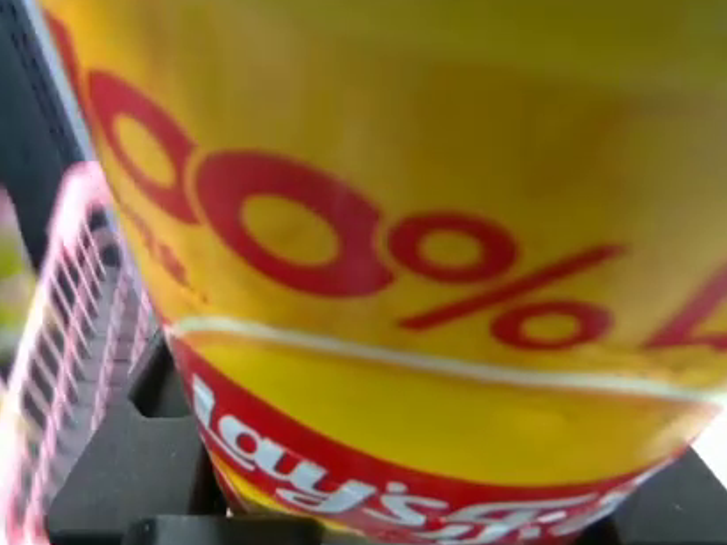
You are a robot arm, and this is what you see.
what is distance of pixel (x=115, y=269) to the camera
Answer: It's about 49.2 centimeters away.
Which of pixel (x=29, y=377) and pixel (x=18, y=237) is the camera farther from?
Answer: I think pixel (x=18, y=237).
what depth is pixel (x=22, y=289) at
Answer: Estimated at 50.7 centimeters.
